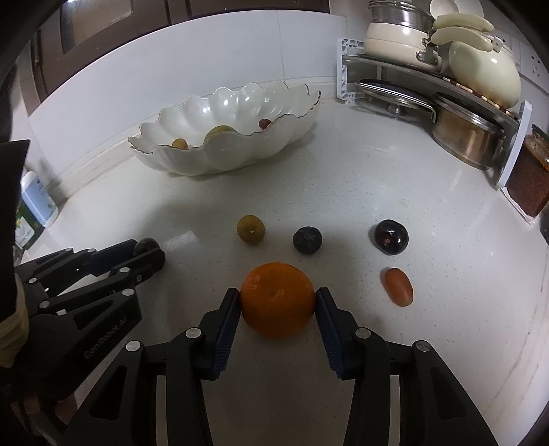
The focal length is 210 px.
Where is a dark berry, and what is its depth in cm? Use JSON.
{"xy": [307, 239], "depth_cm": 15.8}
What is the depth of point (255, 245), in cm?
17.5
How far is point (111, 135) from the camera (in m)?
0.306
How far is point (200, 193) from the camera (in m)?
0.230
